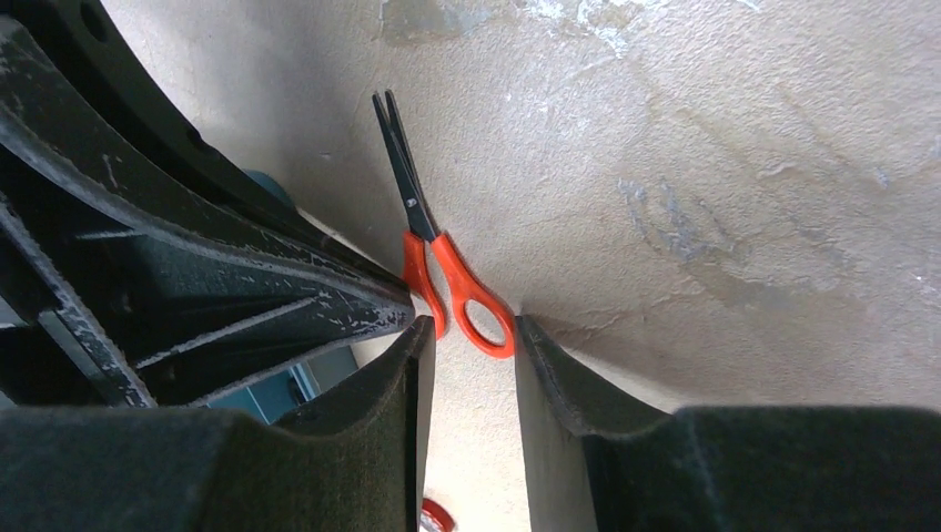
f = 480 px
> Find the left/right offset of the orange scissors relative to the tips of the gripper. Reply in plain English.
The off-center distance of the orange scissors from the gripper centerline is 0.2 centimeters left.
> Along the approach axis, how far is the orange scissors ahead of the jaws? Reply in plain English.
The approach depth from the fingertips to the orange scissors is about 1.2 centimeters.
